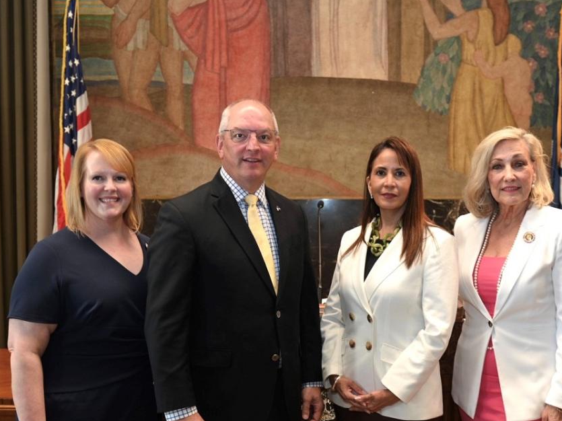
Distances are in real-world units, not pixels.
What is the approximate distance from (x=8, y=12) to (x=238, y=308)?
4958 millimetres

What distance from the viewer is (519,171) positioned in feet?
7.66

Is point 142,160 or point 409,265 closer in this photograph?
point 409,265

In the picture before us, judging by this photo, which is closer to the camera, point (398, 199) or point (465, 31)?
point (398, 199)

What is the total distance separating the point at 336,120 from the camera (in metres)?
6.04

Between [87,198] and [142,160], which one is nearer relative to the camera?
[87,198]

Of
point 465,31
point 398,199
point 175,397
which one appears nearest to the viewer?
point 175,397

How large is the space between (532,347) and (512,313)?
14 centimetres

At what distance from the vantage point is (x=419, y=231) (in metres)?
2.33

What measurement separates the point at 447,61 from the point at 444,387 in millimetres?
3930

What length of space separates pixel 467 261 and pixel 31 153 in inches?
186

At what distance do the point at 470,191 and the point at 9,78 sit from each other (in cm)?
489

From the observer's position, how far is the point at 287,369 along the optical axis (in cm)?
215

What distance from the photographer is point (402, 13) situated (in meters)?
5.96

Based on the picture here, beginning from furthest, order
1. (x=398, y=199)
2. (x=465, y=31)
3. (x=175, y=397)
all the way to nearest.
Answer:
(x=465, y=31) > (x=398, y=199) > (x=175, y=397)

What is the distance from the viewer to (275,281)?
2.17 meters

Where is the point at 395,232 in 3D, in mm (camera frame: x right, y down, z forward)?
(449, 86, 2423)

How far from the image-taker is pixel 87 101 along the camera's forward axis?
573 cm

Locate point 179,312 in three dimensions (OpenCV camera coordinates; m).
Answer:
(-0.32, 0.32, 2.00)

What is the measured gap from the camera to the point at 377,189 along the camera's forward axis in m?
2.42

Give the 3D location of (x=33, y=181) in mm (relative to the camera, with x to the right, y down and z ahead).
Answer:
(-2278, -265, 5980)

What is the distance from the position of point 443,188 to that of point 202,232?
4342mm

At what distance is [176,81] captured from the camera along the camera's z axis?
606cm
